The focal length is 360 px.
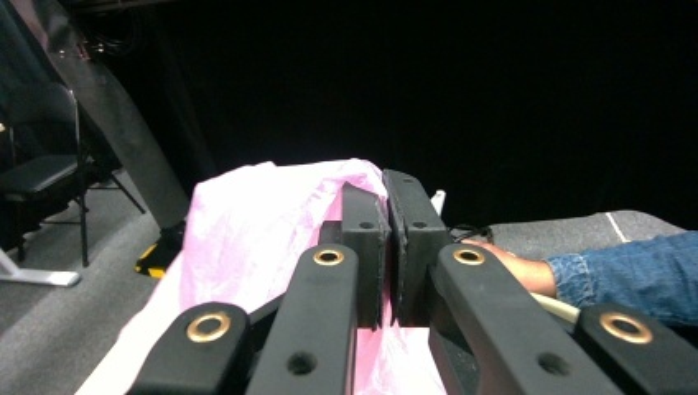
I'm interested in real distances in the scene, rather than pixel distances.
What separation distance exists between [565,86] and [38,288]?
228.5 centimetres

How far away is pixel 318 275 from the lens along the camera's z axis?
68 mm

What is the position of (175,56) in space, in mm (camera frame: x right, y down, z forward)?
(-594, -484, 1223)

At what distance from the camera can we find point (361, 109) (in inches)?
47.22

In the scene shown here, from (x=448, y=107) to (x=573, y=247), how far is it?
725 millimetres

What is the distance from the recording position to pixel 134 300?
1488 mm

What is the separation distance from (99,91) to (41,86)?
767mm

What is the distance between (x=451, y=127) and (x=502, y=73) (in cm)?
22.0

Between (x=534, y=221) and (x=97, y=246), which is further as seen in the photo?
(x=97, y=246)

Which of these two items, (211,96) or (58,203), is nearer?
(211,96)

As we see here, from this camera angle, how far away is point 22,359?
130.9 centimetres

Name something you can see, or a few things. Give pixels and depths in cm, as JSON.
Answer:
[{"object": "dark chair", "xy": [40, 175], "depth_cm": 163.8}]

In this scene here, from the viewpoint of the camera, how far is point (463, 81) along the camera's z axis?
110.0 cm

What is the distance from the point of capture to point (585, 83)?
1.061m

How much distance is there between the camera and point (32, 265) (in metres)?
1.771

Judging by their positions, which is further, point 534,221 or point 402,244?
point 534,221

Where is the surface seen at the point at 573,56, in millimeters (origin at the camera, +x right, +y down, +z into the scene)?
(657, -407, 1025)

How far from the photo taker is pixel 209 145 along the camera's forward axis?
1412 mm
